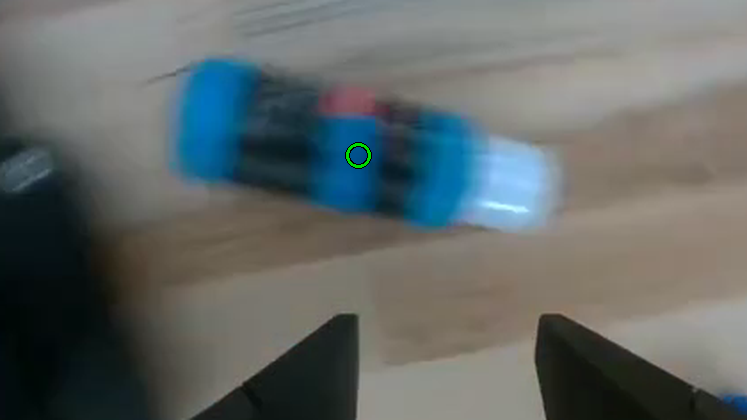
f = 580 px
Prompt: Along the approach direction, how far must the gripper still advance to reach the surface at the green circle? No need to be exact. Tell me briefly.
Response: Roughly 5 cm.

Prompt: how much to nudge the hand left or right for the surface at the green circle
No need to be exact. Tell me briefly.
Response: Close to 2 cm left.

